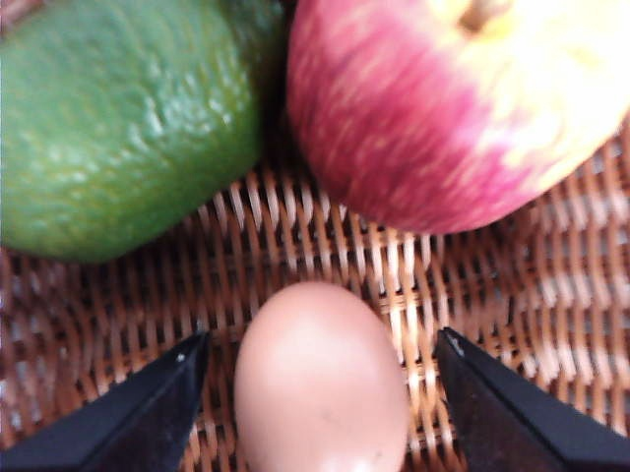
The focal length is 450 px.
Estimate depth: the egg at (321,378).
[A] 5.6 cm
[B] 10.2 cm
B

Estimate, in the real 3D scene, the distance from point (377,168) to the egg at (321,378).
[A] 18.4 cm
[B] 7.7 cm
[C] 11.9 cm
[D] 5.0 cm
D

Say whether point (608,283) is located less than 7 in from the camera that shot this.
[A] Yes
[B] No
A

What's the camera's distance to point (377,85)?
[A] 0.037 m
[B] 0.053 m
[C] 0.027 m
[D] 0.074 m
D

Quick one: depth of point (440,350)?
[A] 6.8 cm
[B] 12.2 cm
B

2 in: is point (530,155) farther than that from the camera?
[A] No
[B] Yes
B

